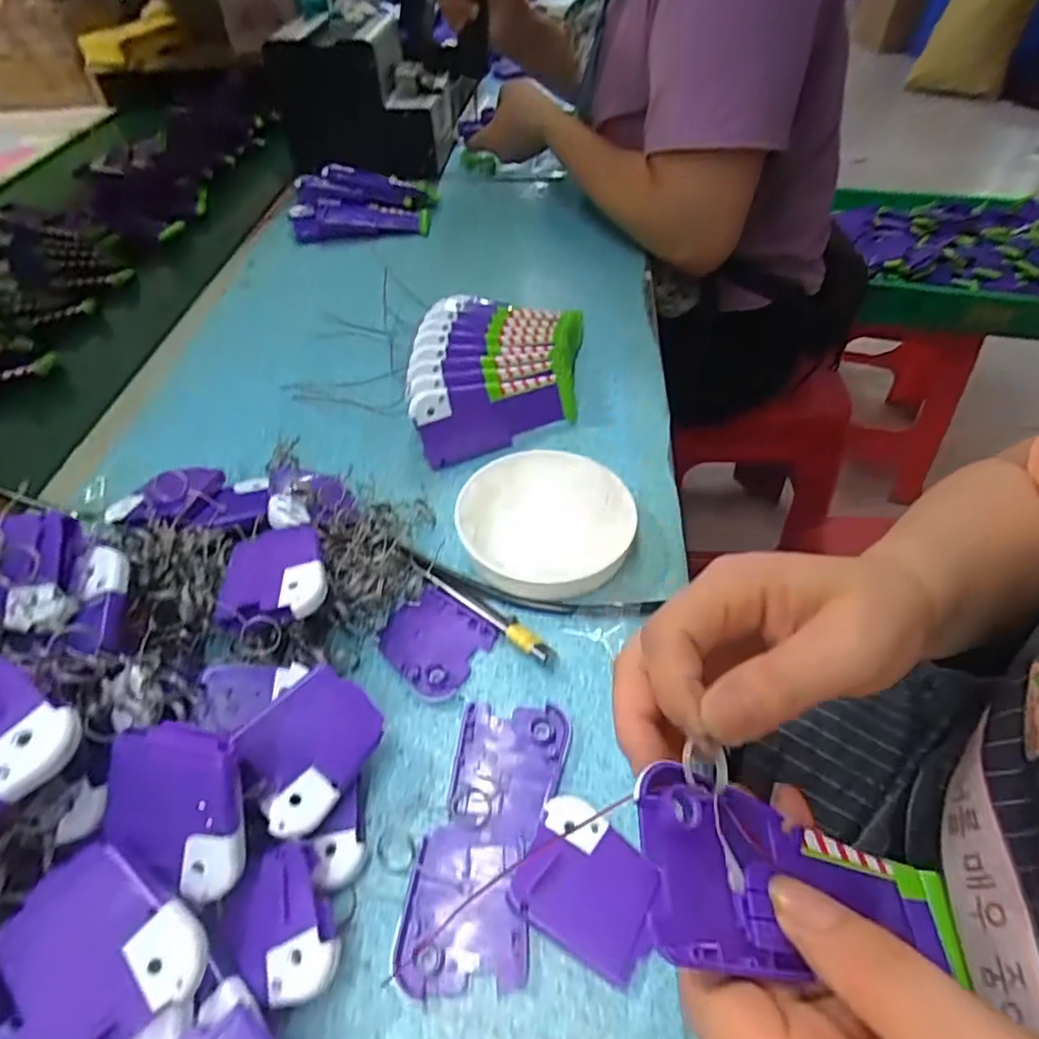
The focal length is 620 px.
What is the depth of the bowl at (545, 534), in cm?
38.4
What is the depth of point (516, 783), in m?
0.29
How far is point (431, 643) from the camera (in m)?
0.34
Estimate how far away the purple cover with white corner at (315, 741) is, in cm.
27.4
